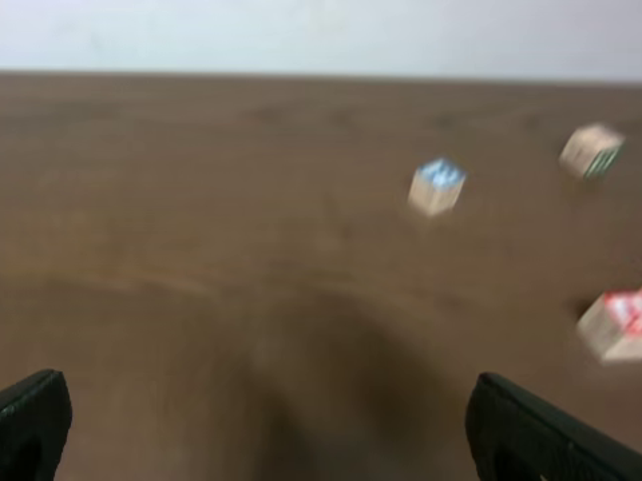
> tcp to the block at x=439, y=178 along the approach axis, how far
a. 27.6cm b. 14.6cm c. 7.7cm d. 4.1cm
a
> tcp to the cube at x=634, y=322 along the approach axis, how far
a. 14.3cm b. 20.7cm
a
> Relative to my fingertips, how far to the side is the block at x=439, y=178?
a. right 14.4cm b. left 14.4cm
a
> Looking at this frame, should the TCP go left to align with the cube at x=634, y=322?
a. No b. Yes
a
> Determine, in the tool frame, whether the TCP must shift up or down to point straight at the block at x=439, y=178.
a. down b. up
a
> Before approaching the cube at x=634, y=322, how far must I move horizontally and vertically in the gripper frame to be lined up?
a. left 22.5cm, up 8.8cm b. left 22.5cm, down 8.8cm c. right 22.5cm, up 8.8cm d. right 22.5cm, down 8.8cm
d
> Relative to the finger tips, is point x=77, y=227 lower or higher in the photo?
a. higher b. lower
a
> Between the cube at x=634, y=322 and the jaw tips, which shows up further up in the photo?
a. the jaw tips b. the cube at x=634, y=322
b
